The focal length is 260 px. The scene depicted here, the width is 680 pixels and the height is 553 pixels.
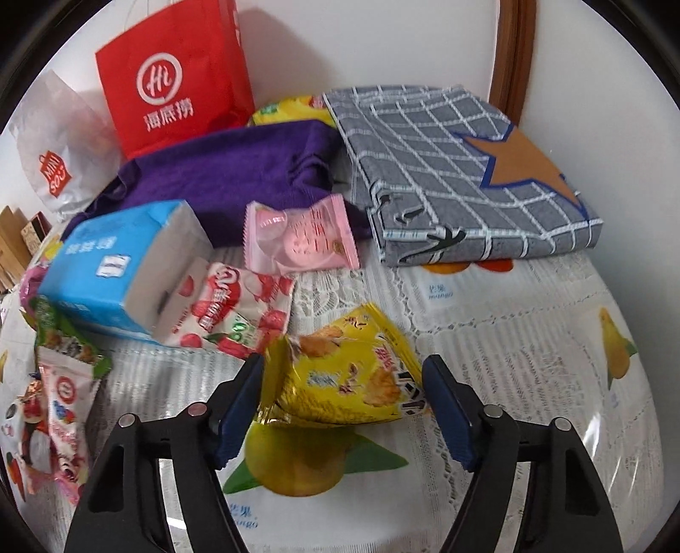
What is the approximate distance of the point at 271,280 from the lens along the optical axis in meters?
0.156

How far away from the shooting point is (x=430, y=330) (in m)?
0.142

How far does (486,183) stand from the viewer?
211 mm

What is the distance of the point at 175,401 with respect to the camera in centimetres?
11.6

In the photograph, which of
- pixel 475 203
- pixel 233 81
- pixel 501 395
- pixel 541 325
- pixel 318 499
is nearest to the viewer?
pixel 318 499

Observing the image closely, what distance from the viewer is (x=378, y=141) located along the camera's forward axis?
0.200 m

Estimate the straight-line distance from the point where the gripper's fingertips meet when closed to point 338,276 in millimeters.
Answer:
59

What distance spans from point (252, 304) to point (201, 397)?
0.201 feet

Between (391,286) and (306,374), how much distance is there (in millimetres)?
92

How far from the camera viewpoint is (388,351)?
10.2 cm

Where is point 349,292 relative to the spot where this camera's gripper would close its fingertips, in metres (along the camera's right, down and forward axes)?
(0.002, -0.034, 0.031)

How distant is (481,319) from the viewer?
145mm

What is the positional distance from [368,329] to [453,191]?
13.9cm

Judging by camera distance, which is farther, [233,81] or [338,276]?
[233,81]

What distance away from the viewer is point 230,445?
0.199ft

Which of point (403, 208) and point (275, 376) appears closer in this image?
point (275, 376)

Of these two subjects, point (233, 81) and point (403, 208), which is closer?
point (403, 208)

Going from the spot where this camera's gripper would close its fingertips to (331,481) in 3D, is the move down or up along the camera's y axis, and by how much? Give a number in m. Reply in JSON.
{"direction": "down", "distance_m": 0.049}

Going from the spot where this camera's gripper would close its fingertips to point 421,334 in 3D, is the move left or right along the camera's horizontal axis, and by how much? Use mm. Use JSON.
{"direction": "right", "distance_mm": 42}

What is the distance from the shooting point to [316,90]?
35.3 cm

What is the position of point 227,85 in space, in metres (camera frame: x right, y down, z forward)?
(-0.154, -0.268, 0.240)

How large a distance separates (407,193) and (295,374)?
0.433ft

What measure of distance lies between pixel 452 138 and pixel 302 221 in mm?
235

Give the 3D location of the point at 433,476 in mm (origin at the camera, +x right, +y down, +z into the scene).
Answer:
(41, 86, 93)

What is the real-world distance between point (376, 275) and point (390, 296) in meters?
0.018

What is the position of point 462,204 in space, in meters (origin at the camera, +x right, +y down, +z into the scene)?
(0.086, -0.062, 0.170)

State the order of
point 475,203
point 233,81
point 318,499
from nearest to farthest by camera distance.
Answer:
point 318,499 → point 475,203 → point 233,81
